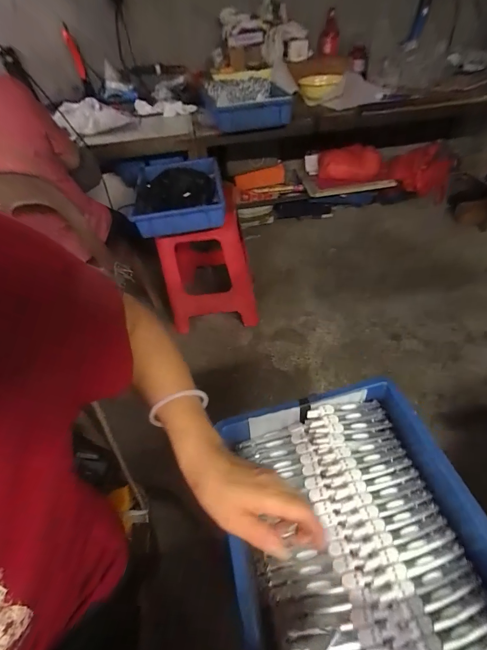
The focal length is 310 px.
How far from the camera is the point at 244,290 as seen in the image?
1.29 metres

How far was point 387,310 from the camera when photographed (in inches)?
53.28

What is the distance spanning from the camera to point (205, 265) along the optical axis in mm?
1733

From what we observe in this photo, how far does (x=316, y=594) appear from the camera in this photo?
32.5 cm

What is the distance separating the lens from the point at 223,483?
11.11 inches

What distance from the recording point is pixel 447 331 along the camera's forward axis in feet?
4.21

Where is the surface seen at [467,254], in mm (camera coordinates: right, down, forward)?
(1205, -374, 1587)

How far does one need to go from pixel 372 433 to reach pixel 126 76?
1.87m

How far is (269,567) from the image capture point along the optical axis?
0.36m

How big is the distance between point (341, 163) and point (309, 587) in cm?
193.8

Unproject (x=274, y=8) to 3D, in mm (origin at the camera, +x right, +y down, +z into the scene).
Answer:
(149, -1442, 1509)

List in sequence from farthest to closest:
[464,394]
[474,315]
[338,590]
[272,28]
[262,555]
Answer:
[272,28]
[474,315]
[464,394]
[262,555]
[338,590]

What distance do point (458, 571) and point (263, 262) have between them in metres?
1.78

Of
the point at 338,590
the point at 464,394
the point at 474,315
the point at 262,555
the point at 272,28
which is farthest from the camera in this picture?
the point at 272,28

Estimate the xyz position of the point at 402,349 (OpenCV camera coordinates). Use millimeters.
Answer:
(646, 102, 1196)

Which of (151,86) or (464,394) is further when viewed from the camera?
(151,86)

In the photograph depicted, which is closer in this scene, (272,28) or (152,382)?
(152,382)

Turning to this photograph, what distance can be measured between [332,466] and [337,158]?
1.78 metres

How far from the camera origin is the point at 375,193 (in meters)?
1.86

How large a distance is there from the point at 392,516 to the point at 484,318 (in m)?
1.33

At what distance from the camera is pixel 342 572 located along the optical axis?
0.33 metres

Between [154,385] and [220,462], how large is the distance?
0.11 meters

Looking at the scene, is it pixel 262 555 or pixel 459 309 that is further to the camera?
pixel 459 309
